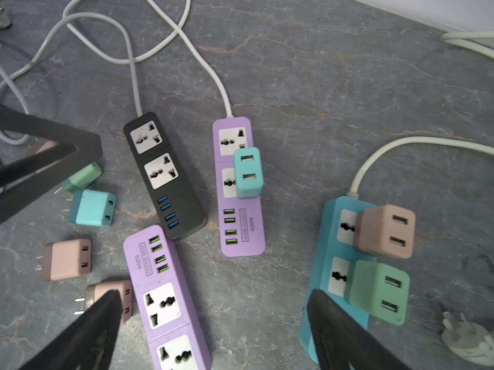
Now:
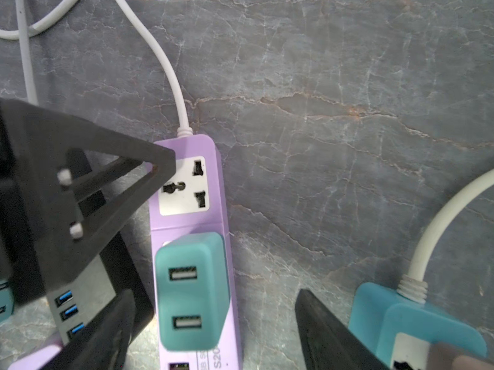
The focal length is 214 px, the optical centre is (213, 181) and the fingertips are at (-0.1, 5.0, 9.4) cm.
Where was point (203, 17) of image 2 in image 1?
[238, 62]
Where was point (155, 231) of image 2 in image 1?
[218, 162]
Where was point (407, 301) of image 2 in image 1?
[347, 198]
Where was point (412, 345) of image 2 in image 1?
[349, 214]
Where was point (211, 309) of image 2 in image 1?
[260, 171]
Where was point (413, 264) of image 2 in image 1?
[352, 186]
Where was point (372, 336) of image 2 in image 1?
[330, 217]
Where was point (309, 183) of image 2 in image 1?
[298, 149]
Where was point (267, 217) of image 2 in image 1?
[275, 167]
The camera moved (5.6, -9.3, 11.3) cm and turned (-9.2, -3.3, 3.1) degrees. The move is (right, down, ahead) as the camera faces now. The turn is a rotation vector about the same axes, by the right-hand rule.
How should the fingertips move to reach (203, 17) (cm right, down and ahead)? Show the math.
In image 1: (238, 62)
Lens distortion: small
Corrected for the turn = (238, 62) rotated by (9.2, 3.3, -3.1) degrees = (246, 9)
Disparity in x = 246 - 203 = 43 px
Pixels from centre = 246 - 213 = 33 px
Depth = (focal length · move right - pixels from centre · move ahead) / disparity = (214 · 5.6 - 33 · 11.3) / 43 = (1198.4 - 372.9) / 43 = 825.5 / 43 = 19.2 cm
Right of the camera ≈ -0.9 cm
Down from the camera ≈ -13.8 cm
Offset = (right, down, depth) - fingertips = (-0.9, -13.8, 19.2) - (-0.1, 5.0, 9.4) = (-0.8, -18.8, 9.8) cm
Between the fingers? no
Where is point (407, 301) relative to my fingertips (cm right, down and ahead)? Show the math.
In image 1: (347, 198)
Lens distortion: small
Corrected for the turn = (347, 198) rotated by (9.2, 3.3, -3.1) degrees = (365, 156)
Disparity in y = 156 - 301 = -145 px
Pixels from centre = 156 - 181 = -25 px
Depth = (focal length · move down - pixels from centre · move ahead) / disparity = (214 · (-9.3) - (-25) · 11.3) / (-145) = (-1990.2 - (-282.5)) / (-145) = -1707.7 / (-145) = 11.8 cm
Right of the camera ≈ 10.7 cm
Down from the camera ≈ 6.3 cm
Offset = (right, down, depth) - fingertips = (10.7, 6.3, 11.8) - (-0.1, 5.0, 9.4) = (10.8, 1.3, 2.4) cm
Between the fingers? no
